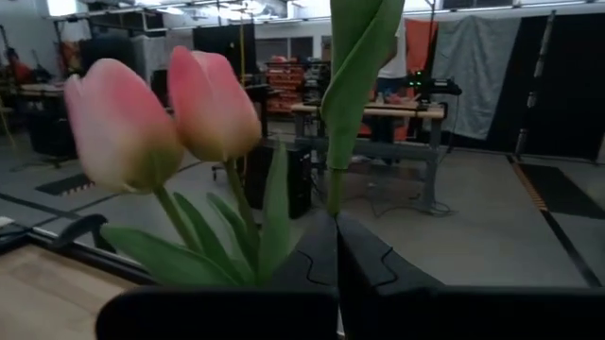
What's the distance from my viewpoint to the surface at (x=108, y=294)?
45 centimeters
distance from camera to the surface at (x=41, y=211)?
255 centimeters
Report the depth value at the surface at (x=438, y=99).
255 centimeters
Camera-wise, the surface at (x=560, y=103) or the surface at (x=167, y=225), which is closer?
the surface at (x=167, y=225)
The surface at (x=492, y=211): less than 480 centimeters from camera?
yes
